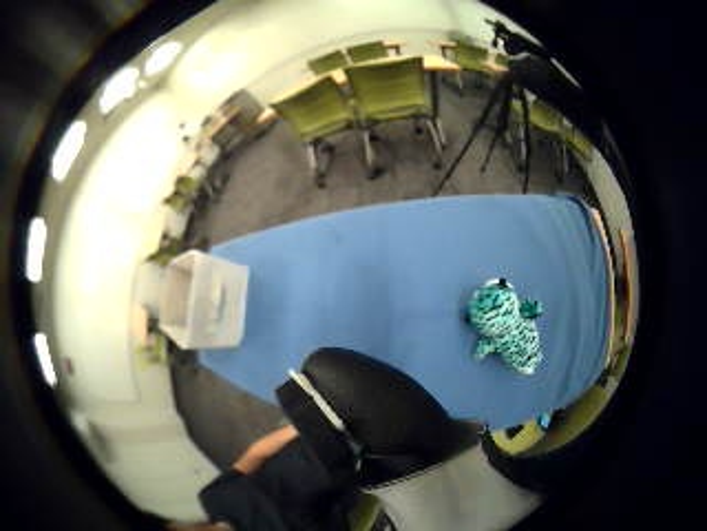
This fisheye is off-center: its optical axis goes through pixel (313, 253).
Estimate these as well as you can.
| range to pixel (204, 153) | 106.1 inches |
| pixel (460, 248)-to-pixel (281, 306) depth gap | 5.5 inches |
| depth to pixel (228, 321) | 15.2 inches |
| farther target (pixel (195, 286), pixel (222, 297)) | pixel (222, 297) |
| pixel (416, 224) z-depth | 11.4 inches |
